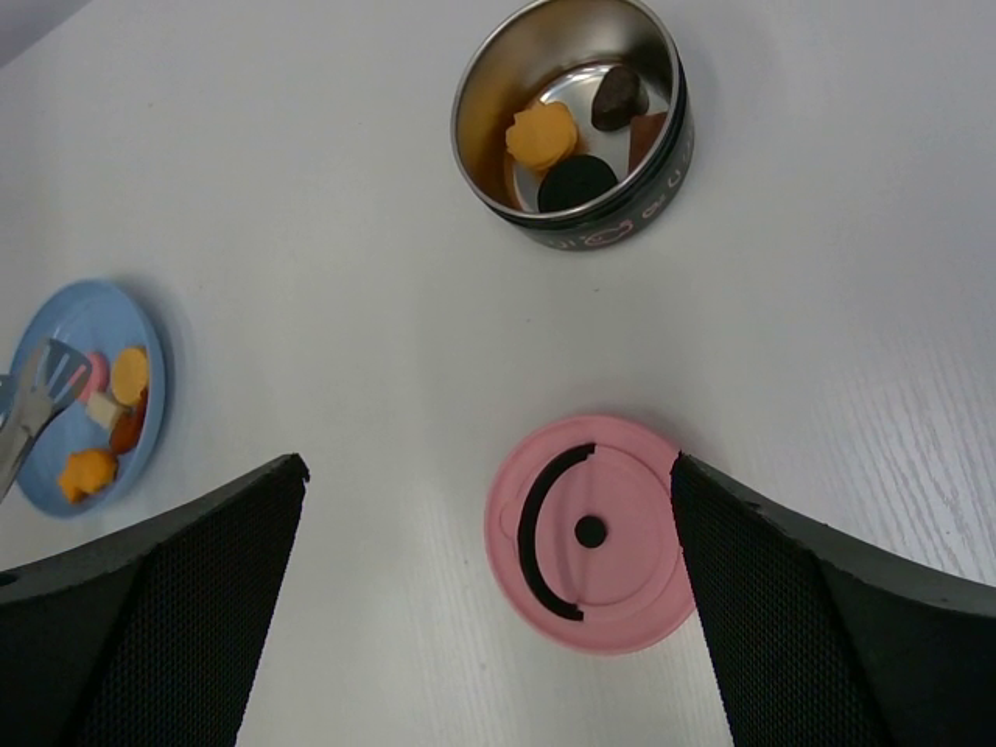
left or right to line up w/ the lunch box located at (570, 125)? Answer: Right
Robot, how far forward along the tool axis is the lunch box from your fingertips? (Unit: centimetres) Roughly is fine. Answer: 24cm
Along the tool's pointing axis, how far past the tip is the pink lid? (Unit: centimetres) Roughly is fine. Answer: 6cm
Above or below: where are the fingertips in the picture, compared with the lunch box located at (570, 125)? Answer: Below
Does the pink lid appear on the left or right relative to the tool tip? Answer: Right
